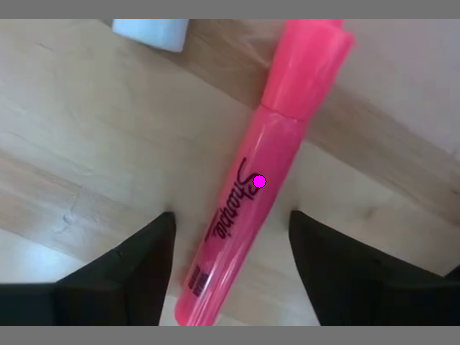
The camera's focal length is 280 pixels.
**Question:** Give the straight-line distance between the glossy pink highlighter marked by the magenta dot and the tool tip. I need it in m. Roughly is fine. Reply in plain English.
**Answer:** Around 0.03 m to the glossy pink highlighter marked by the magenta dot.

